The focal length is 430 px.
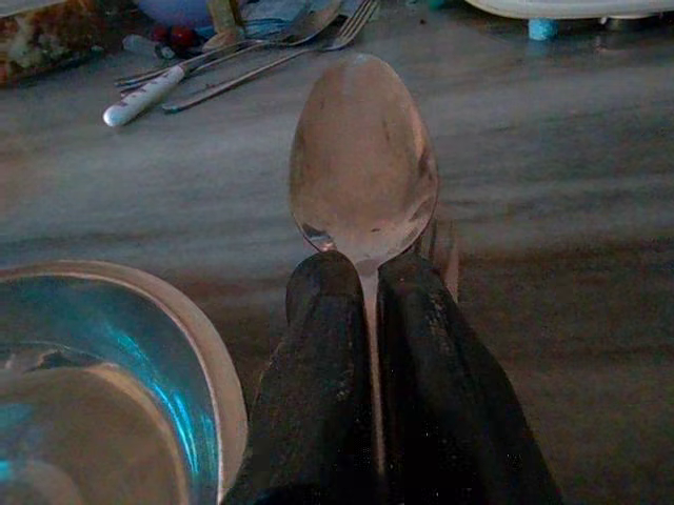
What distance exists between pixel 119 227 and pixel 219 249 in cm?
6.0

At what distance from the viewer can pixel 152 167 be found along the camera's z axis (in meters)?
0.231

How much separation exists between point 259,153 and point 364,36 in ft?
0.576

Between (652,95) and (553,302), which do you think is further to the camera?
(652,95)

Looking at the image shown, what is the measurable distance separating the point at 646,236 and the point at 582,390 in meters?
0.060

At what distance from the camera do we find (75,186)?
231mm

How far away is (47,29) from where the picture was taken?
39.2 cm

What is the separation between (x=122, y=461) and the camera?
0.337 ft

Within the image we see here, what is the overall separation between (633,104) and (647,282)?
11.3cm

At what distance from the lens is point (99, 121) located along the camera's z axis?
306 mm

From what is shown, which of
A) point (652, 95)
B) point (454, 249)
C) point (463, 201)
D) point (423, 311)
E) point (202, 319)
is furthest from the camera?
point (652, 95)

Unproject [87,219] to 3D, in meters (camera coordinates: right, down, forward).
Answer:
(-0.117, -0.013, 0.201)

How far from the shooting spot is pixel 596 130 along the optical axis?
17.5 cm

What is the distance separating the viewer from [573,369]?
99mm

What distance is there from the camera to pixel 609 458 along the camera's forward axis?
8.5cm

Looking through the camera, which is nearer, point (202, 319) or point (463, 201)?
point (202, 319)

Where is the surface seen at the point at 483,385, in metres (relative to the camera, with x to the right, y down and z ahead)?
(0.022, 0.020, 0.061)
